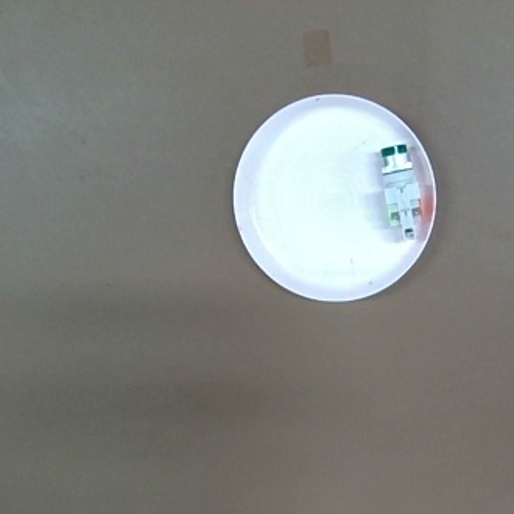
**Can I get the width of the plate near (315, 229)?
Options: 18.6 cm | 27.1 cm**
18.6 cm

